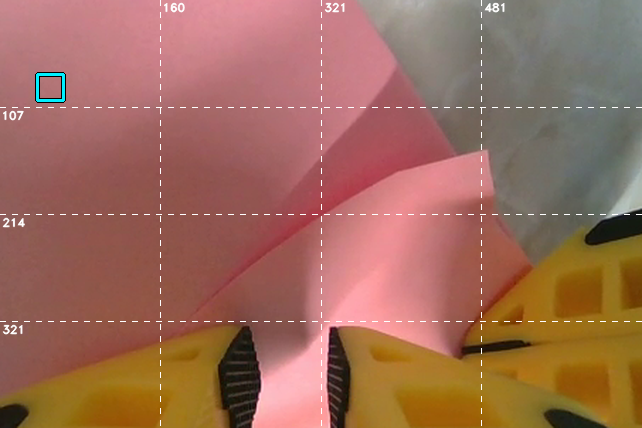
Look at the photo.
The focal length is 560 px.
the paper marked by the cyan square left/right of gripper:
left
